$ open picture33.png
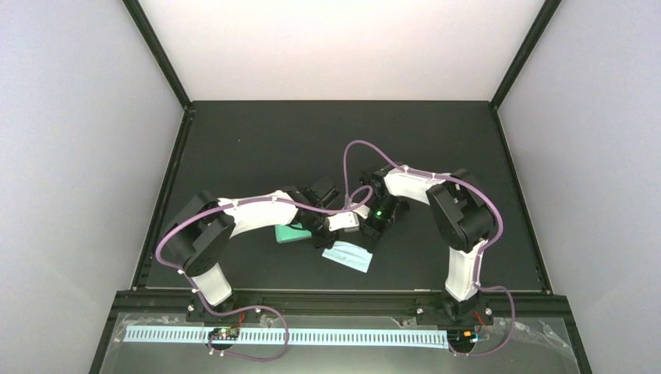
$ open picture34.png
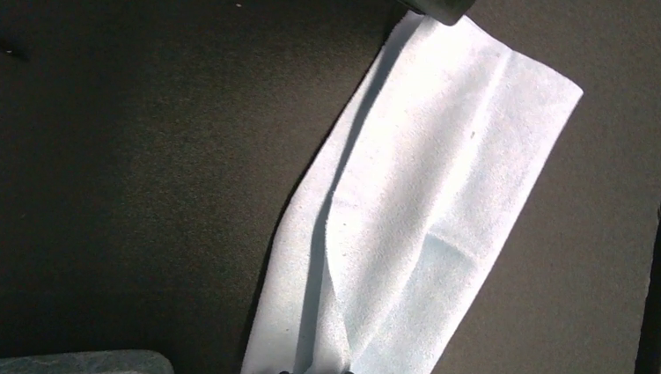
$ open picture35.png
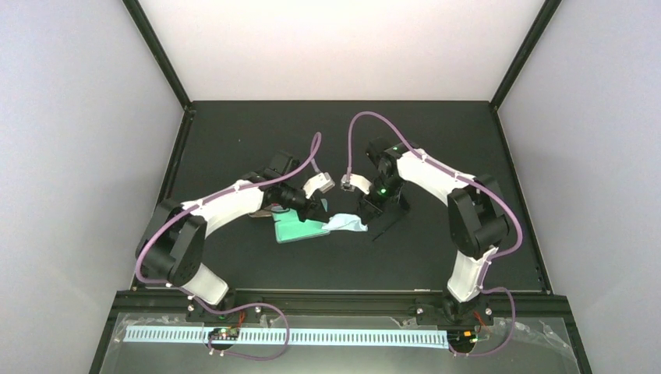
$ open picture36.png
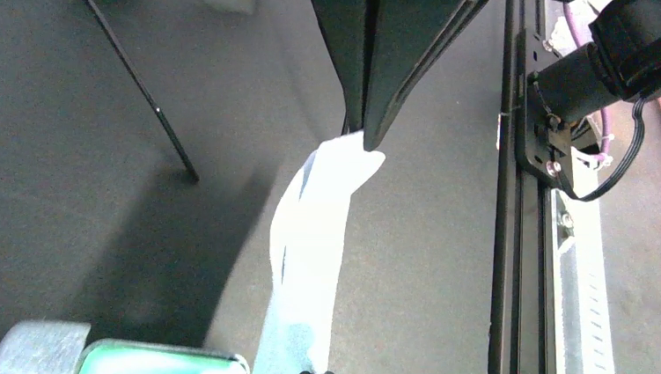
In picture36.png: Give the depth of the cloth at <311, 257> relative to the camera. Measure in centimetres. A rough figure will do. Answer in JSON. {"result_cm": 12}
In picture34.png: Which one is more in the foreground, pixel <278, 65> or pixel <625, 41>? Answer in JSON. {"result": "pixel <278, 65>"}
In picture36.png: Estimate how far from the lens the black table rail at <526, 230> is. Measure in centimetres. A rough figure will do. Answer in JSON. {"result_cm": 33}
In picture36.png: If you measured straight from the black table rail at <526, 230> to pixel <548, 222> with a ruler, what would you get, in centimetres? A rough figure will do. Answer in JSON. {"result_cm": 4}
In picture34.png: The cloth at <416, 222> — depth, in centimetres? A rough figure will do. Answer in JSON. {"result_cm": 12}
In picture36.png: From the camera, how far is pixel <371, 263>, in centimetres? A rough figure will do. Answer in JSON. {"result_cm": 24}
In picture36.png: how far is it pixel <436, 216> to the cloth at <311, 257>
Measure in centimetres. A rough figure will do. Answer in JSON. {"result_cm": 18}
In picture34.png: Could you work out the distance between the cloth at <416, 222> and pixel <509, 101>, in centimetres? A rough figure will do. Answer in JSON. {"result_cm": 5}
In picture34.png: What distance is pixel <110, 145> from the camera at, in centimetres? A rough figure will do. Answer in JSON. {"result_cm": 11}
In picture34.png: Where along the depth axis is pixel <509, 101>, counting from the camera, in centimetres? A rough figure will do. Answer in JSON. {"result_cm": 13}
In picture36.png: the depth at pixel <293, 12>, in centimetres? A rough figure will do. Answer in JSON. {"result_cm": 28}
